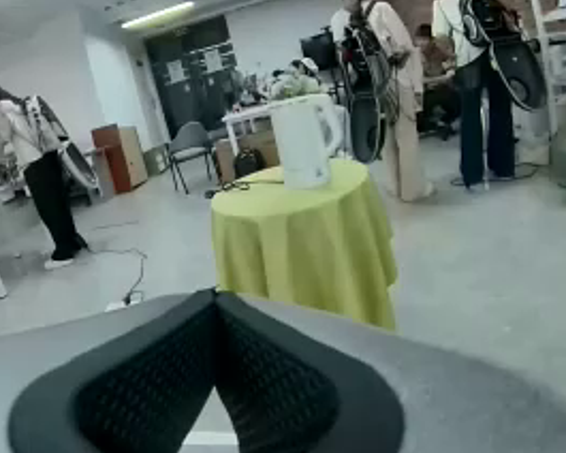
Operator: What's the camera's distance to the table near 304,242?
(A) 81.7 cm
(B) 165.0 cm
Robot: A
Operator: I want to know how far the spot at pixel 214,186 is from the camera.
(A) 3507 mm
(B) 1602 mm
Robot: A
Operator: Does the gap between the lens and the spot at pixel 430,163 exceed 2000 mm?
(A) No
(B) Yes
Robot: B
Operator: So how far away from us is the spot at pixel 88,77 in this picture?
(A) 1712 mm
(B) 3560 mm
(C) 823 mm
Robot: B
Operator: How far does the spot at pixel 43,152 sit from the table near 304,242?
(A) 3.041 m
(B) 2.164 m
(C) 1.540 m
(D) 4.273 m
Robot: B
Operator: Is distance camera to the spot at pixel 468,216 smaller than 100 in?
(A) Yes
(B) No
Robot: A
